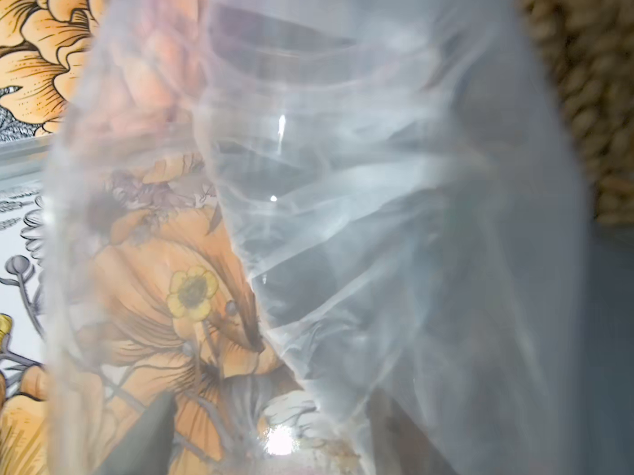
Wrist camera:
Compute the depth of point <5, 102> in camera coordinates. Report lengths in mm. 263 millimetres
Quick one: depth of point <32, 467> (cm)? 21.1 centimetres
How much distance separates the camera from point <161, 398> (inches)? 3.1 inches
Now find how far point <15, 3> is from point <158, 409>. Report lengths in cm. 34.1 centimetres
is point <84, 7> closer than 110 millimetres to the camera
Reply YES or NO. NO
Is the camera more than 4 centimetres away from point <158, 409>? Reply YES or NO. YES
